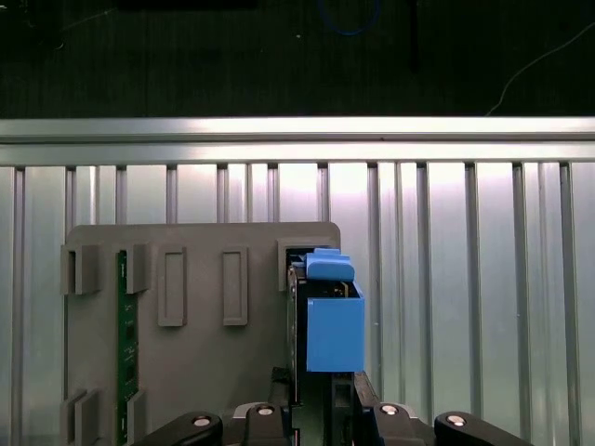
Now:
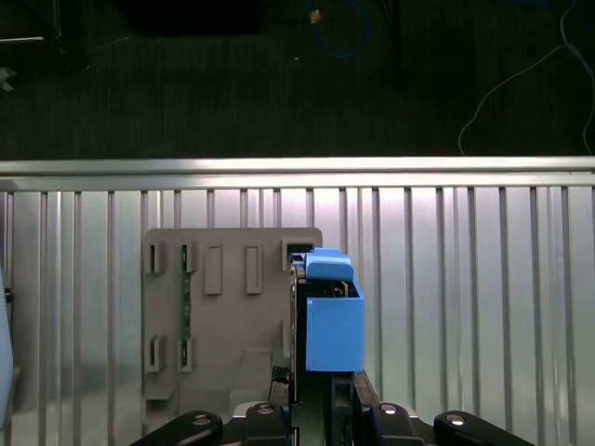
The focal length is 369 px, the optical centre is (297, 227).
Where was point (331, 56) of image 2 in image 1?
[338, 33]
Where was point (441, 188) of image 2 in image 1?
[518, 163]
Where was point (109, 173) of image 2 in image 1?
[19, 140]
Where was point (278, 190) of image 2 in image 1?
[275, 165]
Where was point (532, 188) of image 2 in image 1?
out of view
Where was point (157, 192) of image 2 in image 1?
[91, 169]
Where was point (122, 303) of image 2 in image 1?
[34, 339]
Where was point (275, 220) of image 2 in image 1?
[270, 212]
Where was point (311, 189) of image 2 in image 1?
[326, 163]
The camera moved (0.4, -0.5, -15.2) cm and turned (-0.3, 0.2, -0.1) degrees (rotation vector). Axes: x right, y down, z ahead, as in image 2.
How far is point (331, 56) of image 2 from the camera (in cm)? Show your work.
Same point in image 1: (338, 33)
Lens distortion: small
With the camera's turn undone = (338, 33) rotated by (0.3, -0.2, 0.1) degrees = (337, 31)
Shift in y = 31 - 56 = -25 px
Pixels from centre = 31 - 227 = -196 px
Depth = (focal length * move down - pixels from centre * move ahead) / shift = (369 * (-0.5) - (-196) * (-15.2)) / (-25) = (-184.5 - 2979.2) / (-25) = -3163.7 / (-25) = 126.5 cm
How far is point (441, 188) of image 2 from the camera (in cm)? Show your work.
Same point in image 1: (518, 163)
Lens distortion: small
With the camera's turn undone = (518, 163) rotated by (0.3, -0.2, 0.1) degrees = (517, 162)
Shift in x = 517 - 441 = 76 px
Pixels from centre = 517 - 297 = 220 px
Depth = (focal length * move right - pixels from centre * move ahead) / shift = (369 * 0.4 - 220 * (-15.2)) / 76 = (147.6 - (-3344)) / 76 = 3491.6 / 76 = 45.9 cm
